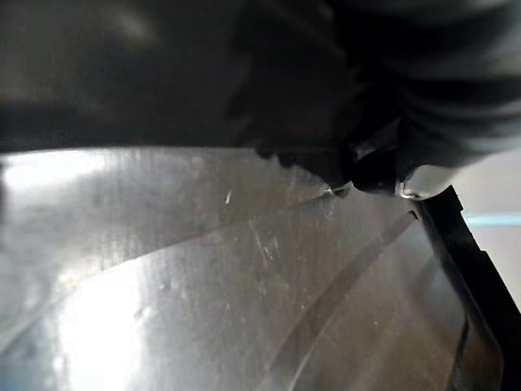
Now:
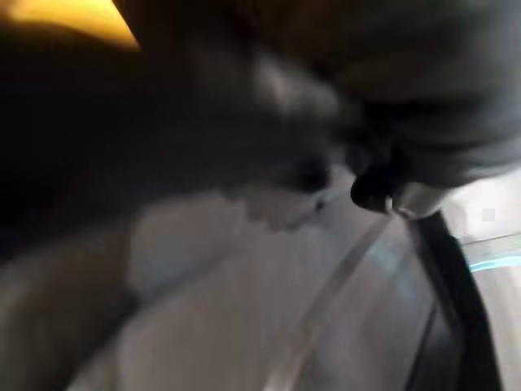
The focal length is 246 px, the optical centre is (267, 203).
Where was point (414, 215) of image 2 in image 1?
on the gripper
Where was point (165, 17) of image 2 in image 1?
out of view
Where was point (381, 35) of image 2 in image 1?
on the gripper
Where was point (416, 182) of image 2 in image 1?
on the gripper
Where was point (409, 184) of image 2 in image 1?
on the gripper
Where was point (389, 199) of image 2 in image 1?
on the gripper
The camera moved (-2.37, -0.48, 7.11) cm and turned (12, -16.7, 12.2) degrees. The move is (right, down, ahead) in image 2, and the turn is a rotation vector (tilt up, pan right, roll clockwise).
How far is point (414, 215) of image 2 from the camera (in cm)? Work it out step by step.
Match in image 1: it moves with the camera, so can't triangulate
Estimated depth: about 9.2 cm
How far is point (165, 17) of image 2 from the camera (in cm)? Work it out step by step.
Match in image 1: out of view, so can't triangulate
Estimated depth: about 6.8 cm
